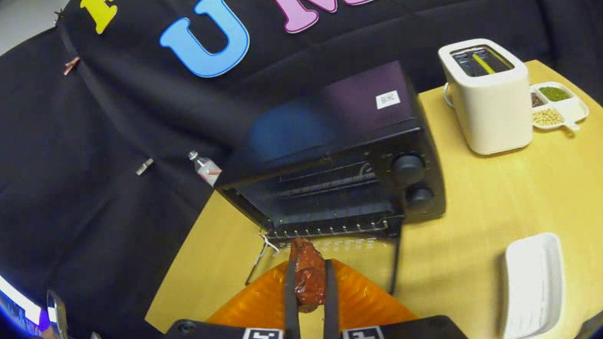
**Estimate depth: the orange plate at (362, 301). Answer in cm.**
8.9 cm.

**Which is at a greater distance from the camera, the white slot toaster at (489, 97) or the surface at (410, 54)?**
The surface at (410, 54).

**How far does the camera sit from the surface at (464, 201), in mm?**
315 mm.

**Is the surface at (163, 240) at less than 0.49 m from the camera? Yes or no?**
No.

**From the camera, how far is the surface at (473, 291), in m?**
0.213 m.

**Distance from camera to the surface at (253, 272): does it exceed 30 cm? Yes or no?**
Yes.

